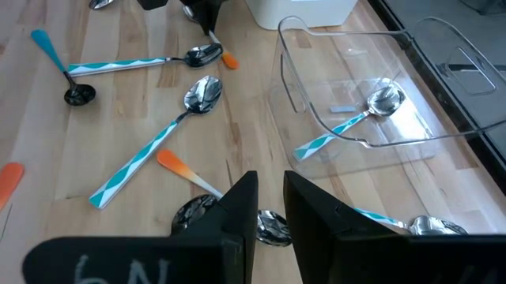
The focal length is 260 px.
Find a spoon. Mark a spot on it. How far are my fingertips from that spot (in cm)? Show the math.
Where the fingertips would meet: at (276, 183), depth ≈ 10.9 cm
Spoon: at (202, 95), depth ≈ 32.1 cm
Ahead = object depth − fingertip depth = 32.1 − 10.9 = 21.2 cm
Right of the fingertips ≈ -7.1 cm
Down from the fingertips ≈ -7.5 cm
Total distance = √(ahead² + right² + down²) = √(21.2² + (-7.1)² + (-7.5)²) = 23.6 cm
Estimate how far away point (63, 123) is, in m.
0.292
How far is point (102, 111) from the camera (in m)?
0.308
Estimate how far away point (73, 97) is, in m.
0.299
